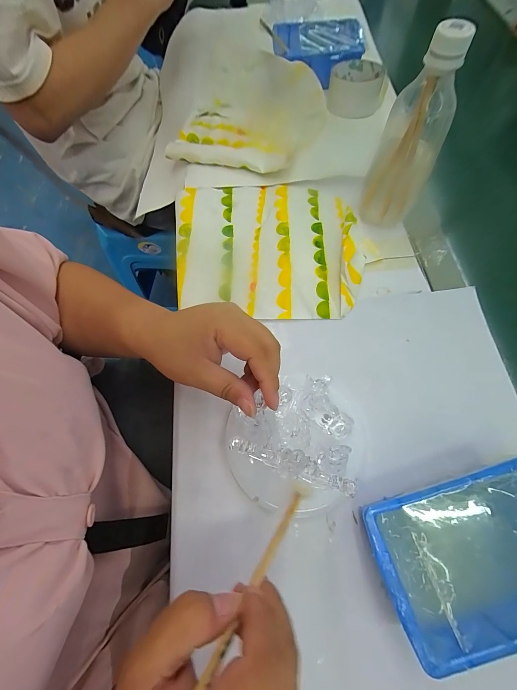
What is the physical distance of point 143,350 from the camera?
241mm

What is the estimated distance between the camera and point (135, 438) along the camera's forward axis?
34.8 centimetres

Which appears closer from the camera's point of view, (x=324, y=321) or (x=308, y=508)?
(x=308, y=508)

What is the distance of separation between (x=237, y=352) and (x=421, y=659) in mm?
223

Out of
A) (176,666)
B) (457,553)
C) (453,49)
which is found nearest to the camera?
(176,666)

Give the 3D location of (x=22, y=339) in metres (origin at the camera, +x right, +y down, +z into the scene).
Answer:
(-0.177, -0.004, 0.218)

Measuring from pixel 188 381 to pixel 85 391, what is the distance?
0.11 m

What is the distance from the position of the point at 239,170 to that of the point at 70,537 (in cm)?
46.0

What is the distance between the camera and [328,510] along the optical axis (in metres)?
0.25

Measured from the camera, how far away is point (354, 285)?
33.4 centimetres

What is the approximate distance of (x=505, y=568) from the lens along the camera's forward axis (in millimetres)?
183

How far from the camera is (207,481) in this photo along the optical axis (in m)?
0.26

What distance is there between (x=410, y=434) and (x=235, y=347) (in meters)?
0.20

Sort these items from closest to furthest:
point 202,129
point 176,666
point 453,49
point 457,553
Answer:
1. point 176,666
2. point 457,553
3. point 453,49
4. point 202,129

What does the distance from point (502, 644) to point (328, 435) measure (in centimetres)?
15.9

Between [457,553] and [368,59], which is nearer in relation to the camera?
[457,553]

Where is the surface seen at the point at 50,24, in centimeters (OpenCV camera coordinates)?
(-28.4, -43.7, 40.5)

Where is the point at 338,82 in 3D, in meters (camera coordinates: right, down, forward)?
(0.123, -0.398, 0.444)

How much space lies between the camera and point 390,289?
1.107 ft

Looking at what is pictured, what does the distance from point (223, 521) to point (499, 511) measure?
8.22 inches

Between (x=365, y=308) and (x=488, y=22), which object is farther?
(x=488, y=22)

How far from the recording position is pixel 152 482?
0.34 m

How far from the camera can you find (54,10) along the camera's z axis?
0.40 m
